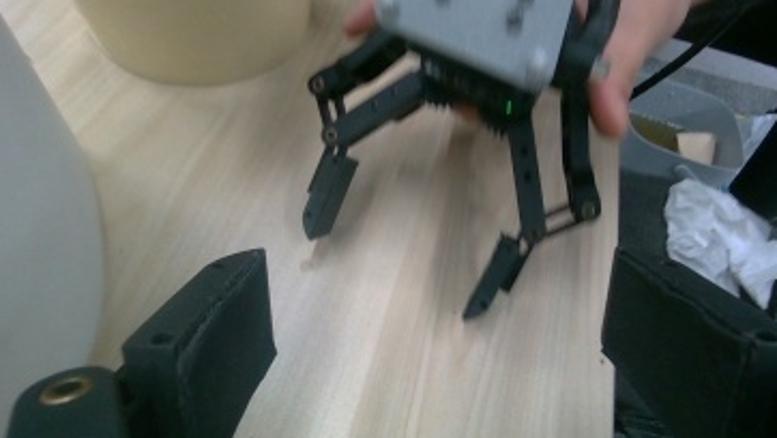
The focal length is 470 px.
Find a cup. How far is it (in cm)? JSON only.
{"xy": [200, 37], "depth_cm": 24.5}
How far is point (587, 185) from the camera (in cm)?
18.7
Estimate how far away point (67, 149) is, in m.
0.196
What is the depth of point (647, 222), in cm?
31.7
